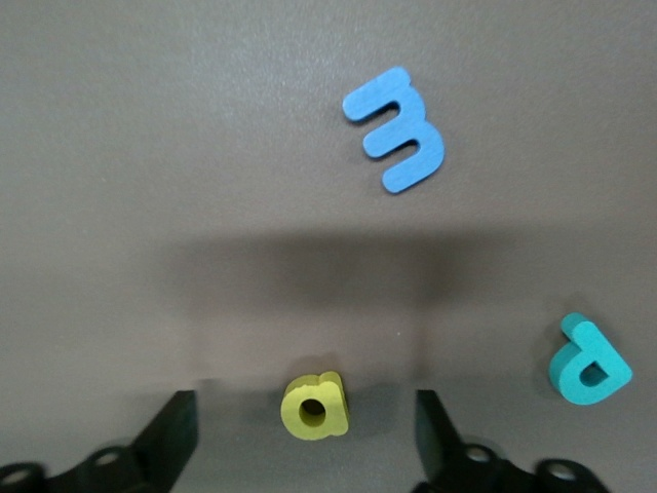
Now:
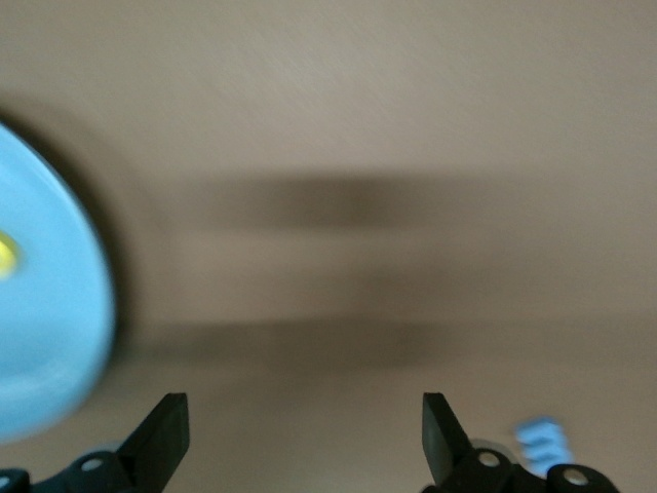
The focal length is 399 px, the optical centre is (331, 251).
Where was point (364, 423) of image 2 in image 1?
[68, 125]
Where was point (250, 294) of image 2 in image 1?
out of view
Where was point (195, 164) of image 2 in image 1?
out of view
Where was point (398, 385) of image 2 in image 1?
[108, 31]
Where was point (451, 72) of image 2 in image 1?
out of view
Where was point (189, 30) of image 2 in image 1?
out of view
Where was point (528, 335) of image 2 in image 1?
out of view
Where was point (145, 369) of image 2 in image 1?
out of view
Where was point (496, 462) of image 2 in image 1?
on the gripper
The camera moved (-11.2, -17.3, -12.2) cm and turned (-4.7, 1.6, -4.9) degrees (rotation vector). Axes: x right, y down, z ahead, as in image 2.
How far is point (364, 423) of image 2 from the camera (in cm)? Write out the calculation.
In image 1: (68, 125)
Lens distortion: small
Without the rotation = (68, 125) rotated by (4.7, -1.6, 4.9) degrees = (57, 61)
Disparity in y = 61 − 423 = -362 px
Pixels from centre = 61 − 251 = -190 px
Depth = (focal length × move down − pixels from centre × move ahead) / disparity = (399 × (-17.3) − (-190) × (-12.2)) / (-362) = (-6902.7 − 2318) / (-362) = -9220.7 / (-362) = 25.5 cm
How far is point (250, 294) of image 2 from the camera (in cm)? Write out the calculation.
In image 1: out of view, so can't triangulate
Depth by eye ≈ 22.9 cm
